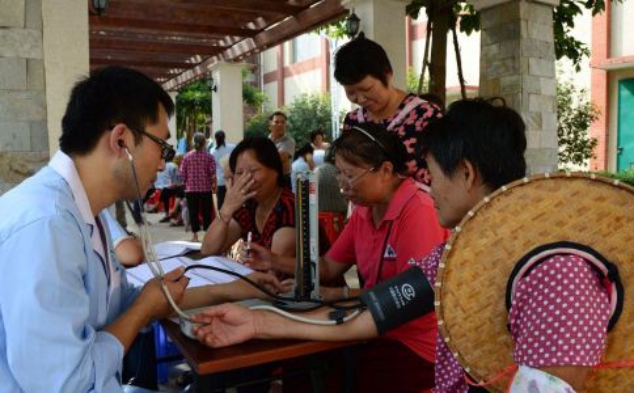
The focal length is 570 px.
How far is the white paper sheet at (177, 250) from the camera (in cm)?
307.2
